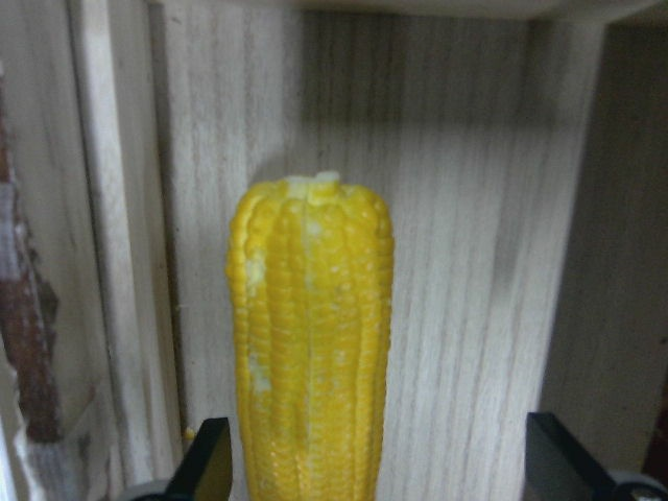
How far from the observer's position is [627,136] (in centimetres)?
17.8

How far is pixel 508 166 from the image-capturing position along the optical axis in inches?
6.93

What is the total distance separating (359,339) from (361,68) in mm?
90

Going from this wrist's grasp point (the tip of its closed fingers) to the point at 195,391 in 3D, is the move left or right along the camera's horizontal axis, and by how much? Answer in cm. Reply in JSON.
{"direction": "left", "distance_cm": 6.6}

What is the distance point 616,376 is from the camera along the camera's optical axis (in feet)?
0.682

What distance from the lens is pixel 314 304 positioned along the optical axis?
4.93 inches

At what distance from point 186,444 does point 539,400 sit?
146mm

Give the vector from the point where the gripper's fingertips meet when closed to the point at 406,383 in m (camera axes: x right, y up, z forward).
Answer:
(0.016, 0.004, 0.036)

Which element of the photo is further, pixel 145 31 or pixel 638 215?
pixel 638 215

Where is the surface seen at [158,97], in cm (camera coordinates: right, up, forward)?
(-5.7, 4.9, 15.4)

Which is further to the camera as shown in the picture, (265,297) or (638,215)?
(638,215)

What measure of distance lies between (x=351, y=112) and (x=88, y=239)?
0.091 metres

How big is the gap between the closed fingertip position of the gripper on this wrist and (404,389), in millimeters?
40

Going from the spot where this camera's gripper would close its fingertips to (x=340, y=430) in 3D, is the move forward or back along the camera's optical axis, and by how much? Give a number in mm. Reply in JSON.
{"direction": "back", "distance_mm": 25}

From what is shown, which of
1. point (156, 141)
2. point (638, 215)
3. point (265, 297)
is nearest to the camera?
point (265, 297)

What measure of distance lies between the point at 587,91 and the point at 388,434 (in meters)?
0.153

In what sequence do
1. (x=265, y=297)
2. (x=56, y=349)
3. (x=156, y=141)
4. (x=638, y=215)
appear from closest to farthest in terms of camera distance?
(x=56, y=349) < (x=265, y=297) < (x=156, y=141) < (x=638, y=215)

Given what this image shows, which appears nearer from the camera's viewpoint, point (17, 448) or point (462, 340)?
point (17, 448)

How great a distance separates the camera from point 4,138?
0.291 feet

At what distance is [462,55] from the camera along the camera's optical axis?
163 millimetres

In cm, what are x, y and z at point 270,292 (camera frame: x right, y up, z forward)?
(-1.7, -1.1, 12.6)

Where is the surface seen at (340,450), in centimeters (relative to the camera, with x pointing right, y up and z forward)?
(0.1, -5.6, 13.7)

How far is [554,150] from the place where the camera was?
0.579 feet

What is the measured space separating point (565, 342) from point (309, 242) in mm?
134

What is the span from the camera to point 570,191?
0.182 meters

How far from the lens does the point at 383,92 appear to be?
164 millimetres

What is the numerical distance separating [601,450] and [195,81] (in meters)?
0.228
